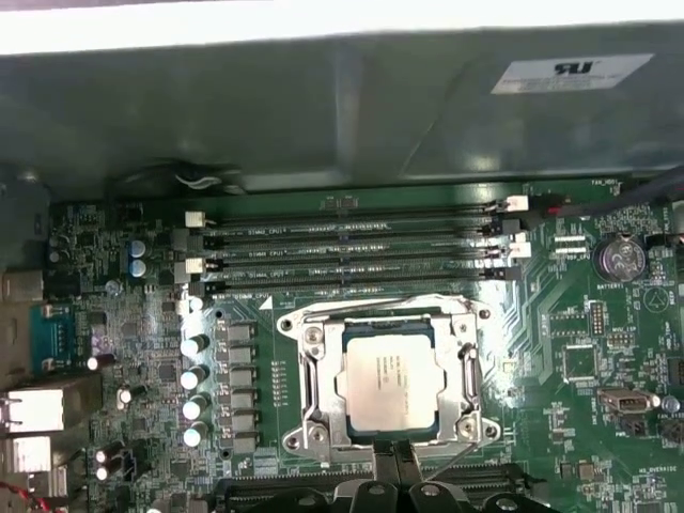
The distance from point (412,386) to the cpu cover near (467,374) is 27 mm.
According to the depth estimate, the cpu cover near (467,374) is 195 mm from the camera.
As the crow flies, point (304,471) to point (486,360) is 102 mm.
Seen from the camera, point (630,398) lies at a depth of 188 mm.
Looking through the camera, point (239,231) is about 200 mm away.
